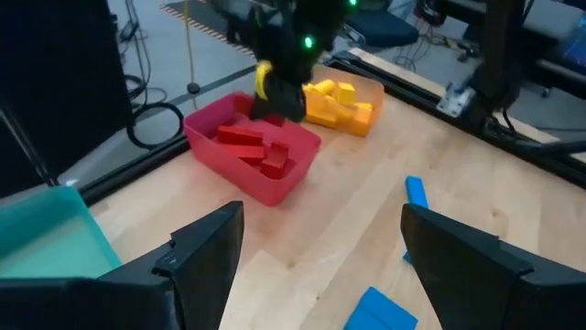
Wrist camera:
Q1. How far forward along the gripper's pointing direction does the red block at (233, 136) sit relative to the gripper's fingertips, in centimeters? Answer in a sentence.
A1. Depth-wise, along the approach, the red block at (233, 136) lies in front of the fingers by 38.9 centimeters.

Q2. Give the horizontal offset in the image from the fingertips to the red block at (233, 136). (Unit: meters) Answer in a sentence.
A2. Seen from the wrist camera, the red block at (233, 136) is offset from the fingertips by 0.116 meters left.

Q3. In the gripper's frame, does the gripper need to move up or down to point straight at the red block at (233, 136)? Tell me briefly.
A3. Move down.

